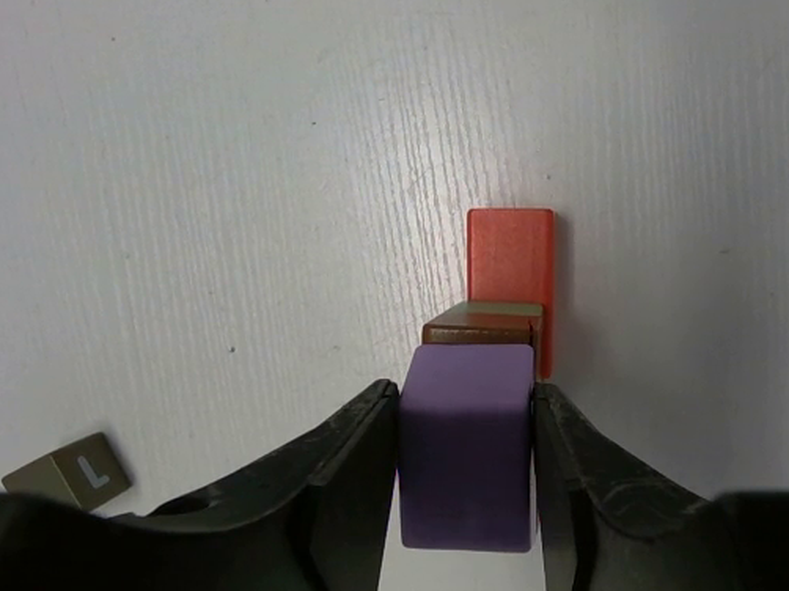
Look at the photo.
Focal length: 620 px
If a spotlight sweeping sideways lit the lilac block seen at (464, 400) first and then the brown block seen at (80, 475), which way was it moving, left or right?
left

Which way, right or left in the camera's view, would the brown block seen at (80, 475) move if kicked on the side turned away from the lilac block seen at (464, 400)?
right

For the lilac block seen at (464, 400) and the brown block seen at (80, 475) to be equally far from the camera by moving only the brown block seen at (80, 475), should the brown block seen at (80, 475) go toward the camera or away from the camera?
toward the camera

If you index the photo as a matrix with rows counted from the top, does the red bar seen at (510, 242) sit in a later row than the brown block seen at (80, 475)?
no

